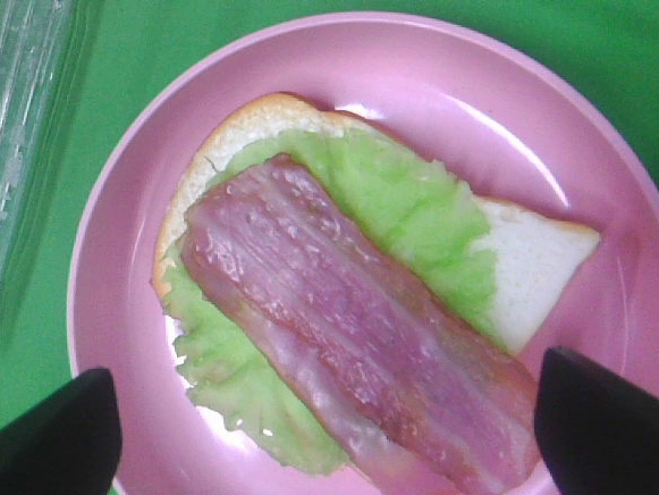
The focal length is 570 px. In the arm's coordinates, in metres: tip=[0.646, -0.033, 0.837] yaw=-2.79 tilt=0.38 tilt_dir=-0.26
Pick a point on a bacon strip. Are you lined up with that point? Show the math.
Bacon strip: at (335, 312)
Spot straight below the gripper: (376, 317)
Gap right in the picture ≈ -0.013 m
Gap up in the picture ≈ 0.002 m
Picture right, in the arm's axes = (cos(yaw), sin(yaw)) = (cos(-2.79), sin(-2.79)) = (-0.939, -0.344)
Picture up, in the arm's axes = (-sin(yaw), cos(yaw)) = (0.344, -0.939)
Move = gap right × picture right + gap up × picture up = -0.013 × (-0.939, -0.344) + 0.002 × (0.344, -0.939) = (0.013, 0.003) m
New position = tip + move = (0.646, -0.033) + (0.013, 0.003) = (0.659, -0.030) m
Distance to move = √(0.013² + 0.003²) = 0.013 m
Lined up (within 0.02 m)? 0.013 < 0.02, so yes
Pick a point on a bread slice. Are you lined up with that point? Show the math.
Bread slice: at (539, 250)
Spot straight below the gripper: (376, 317)
Gap right in the picture ≈ 0.049 m
Gap up in the picture ≈ 0.024 m
Picture right, in the arm's axes = (cos(yaw), sin(yaw)) = (cos(-2.79), sin(-2.79)) = (-0.939, -0.344)
Picture up, in the arm's axes = (-sin(yaw), cos(yaw)) = (0.344, -0.939)
Move = gap right × picture right + gap up × picture up = 0.049 × (-0.939, -0.344) + 0.024 × (0.344, -0.939) = (-0.038, -0.039) m
New position = tip + move = (0.646, -0.033) + (-0.038, -0.039) = (0.608, -0.072) m
Distance to move = √((-0.038)² + (-0.039)²) = 0.054 m
Lined up (within 0.02 m)? 0.054 ≥ 0.02, so no
